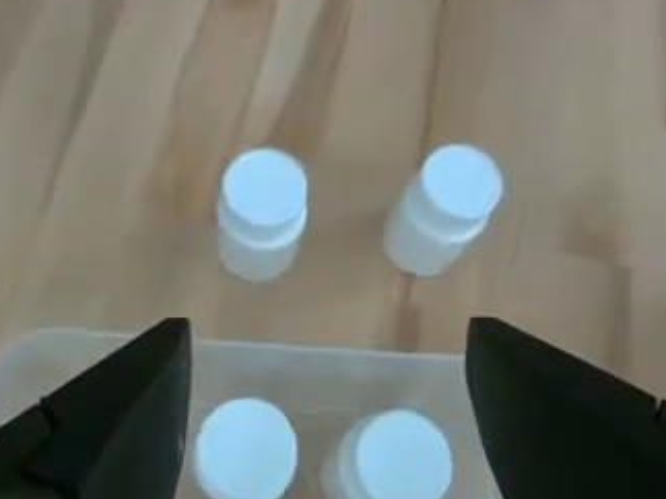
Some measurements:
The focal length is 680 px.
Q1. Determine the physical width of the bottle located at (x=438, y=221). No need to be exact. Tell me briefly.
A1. Somewhere near 36 millimeters.

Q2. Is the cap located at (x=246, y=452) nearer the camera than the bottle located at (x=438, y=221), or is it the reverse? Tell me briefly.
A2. It's the cap.

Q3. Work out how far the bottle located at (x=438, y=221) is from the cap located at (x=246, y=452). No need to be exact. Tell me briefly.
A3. ~130 millimeters

